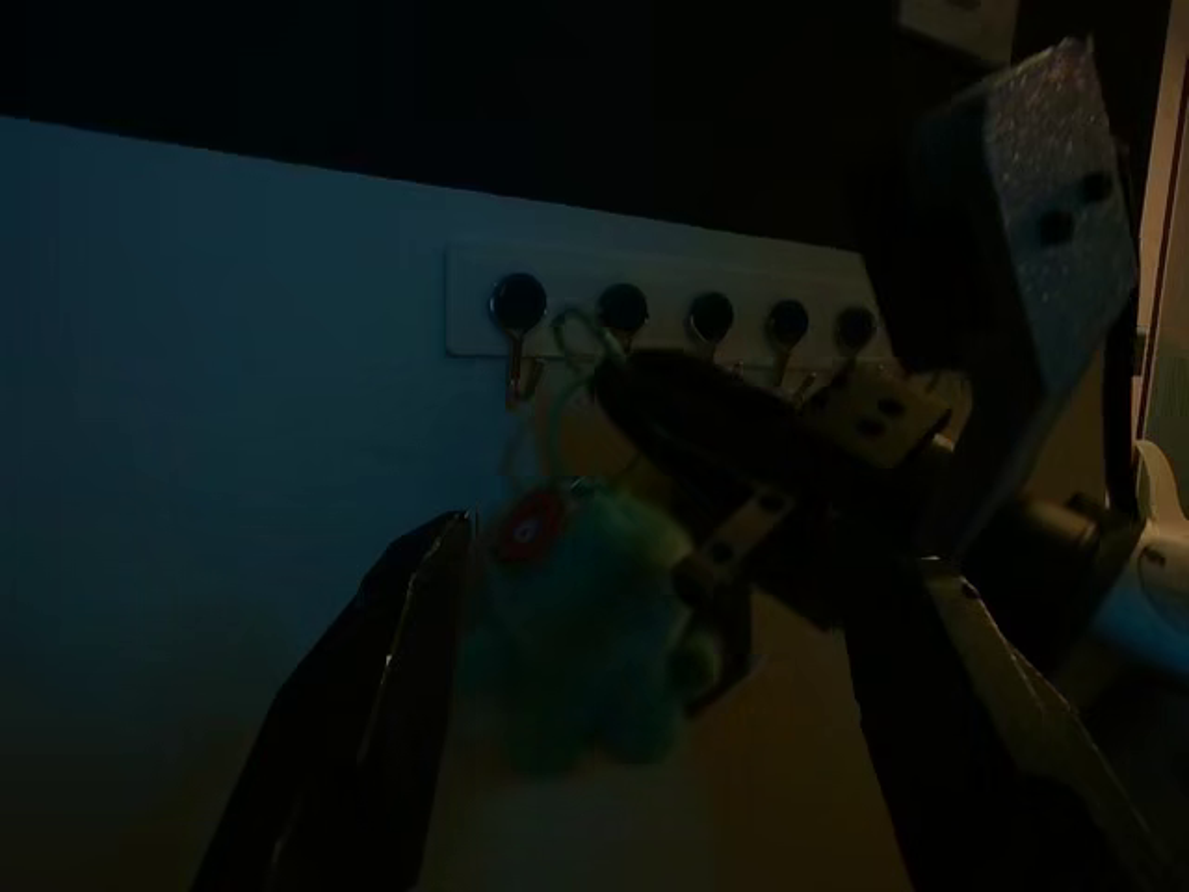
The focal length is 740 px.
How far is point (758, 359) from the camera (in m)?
0.322
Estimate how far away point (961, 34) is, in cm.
38.9
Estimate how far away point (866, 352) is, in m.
0.359
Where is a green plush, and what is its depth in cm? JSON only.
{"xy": [587, 658], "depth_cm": 20.9}
